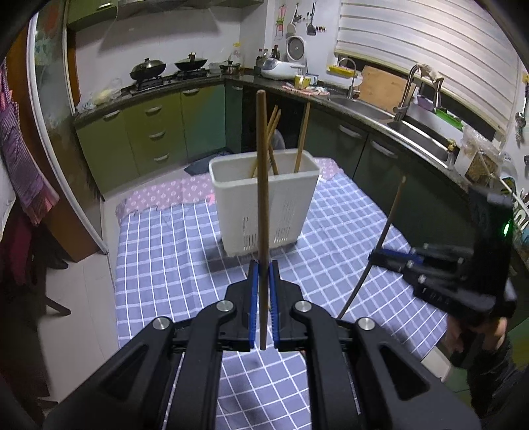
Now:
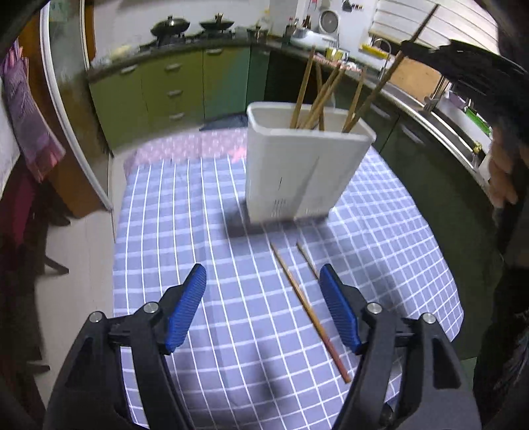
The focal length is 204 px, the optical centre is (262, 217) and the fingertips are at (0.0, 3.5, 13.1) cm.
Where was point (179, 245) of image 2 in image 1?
[169, 281]
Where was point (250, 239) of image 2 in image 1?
[227, 271]
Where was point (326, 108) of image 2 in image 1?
[276, 151]
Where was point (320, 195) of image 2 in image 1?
[286, 226]
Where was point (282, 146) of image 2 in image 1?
[239, 194]
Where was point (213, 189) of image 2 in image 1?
[194, 230]
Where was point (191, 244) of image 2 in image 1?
[179, 279]
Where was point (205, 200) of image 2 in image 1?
[188, 241]
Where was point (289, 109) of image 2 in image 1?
[246, 158]
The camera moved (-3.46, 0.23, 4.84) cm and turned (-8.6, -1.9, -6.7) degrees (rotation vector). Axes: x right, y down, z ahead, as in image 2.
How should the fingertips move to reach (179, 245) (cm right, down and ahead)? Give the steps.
Same point in image 1: (169, 281)
Lens distortion: too large to triangulate
Estimated depth ~ 26.7 cm
Right of the camera ~ -11.5 cm
Down from the camera ~ 4.0 cm
From the fingertips = (right, down, depth) - fingertips = (-11.5, 4.0, 26.7) - (0.0, 3.5, 13.1) = (-11.5, 0.5, 13.6) cm
Is that point where the fingertips would close? no
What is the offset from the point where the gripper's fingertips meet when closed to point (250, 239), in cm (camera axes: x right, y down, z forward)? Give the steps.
Same point in image 1: (227, 271)
Lens distortion: too large to triangulate
Estimated depth ~ 28.5 cm
Right of the camera = (x - centre x) * depth / focal length = (250 - 262) * 28.5 / 204 = -1.7 cm
Down from the camera = (y - centre y) * depth / focal length = (239 - 217) * 28.5 / 204 = 3.1 cm
From the fingertips = (right, down, depth) - fingertips = (-1.7, 3.1, 28.5) - (0.0, 3.5, 13.1) = (-1.7, -0.4, 15.4) cm
Is that point where the fingertips would close? no
